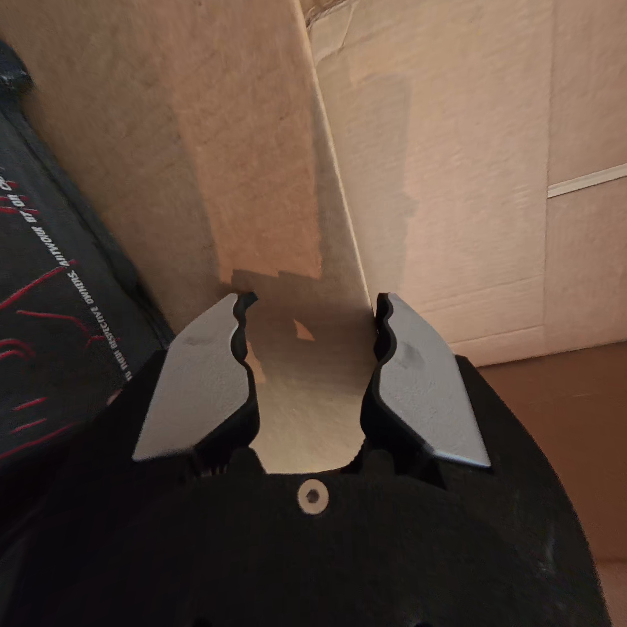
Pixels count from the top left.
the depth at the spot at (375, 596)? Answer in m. 0.039 m
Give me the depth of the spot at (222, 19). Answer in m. 0.093 m
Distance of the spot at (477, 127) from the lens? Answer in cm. 25.4 cm
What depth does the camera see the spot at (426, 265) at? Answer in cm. 31.4 cm
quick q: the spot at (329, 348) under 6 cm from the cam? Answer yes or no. no
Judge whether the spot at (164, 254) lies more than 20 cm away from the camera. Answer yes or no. no
